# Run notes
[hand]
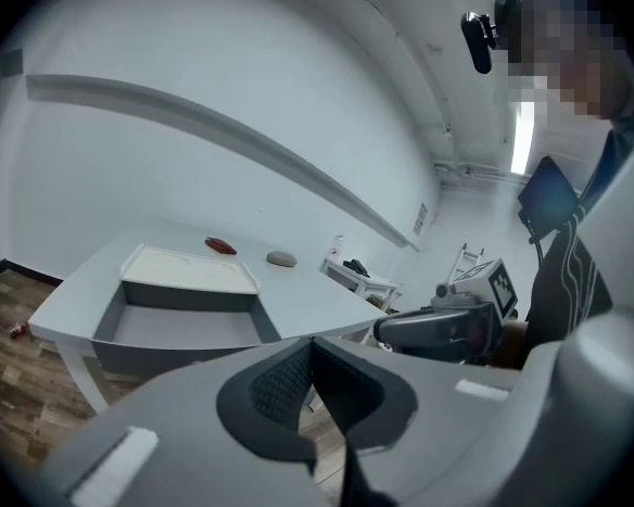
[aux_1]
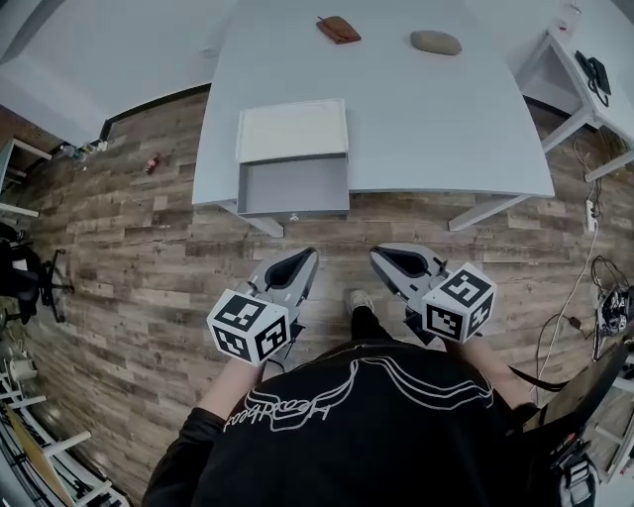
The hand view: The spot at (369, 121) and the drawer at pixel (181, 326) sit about 200 cm from each other.
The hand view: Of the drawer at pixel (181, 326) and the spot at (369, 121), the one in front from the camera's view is the drawer at pixel (181, 326).
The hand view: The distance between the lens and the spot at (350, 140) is 131 cm.
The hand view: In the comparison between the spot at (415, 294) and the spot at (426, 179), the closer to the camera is the spot at (426, 179).
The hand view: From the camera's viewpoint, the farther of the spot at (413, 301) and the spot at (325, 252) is the spot at (413, 301).
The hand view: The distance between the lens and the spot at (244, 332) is 26 cm.
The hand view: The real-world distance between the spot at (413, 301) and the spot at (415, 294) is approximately 18 cm.
